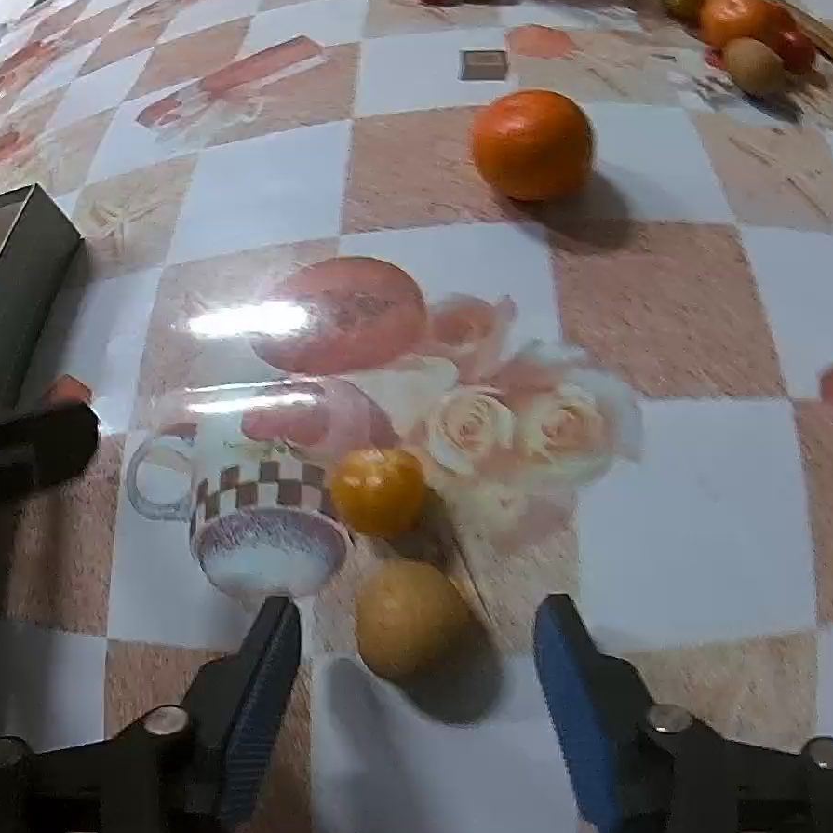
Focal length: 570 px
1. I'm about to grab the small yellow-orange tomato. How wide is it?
0.9 in
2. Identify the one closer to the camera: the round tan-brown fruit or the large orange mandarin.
the round tan-brown fruit
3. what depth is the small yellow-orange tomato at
5.0 in
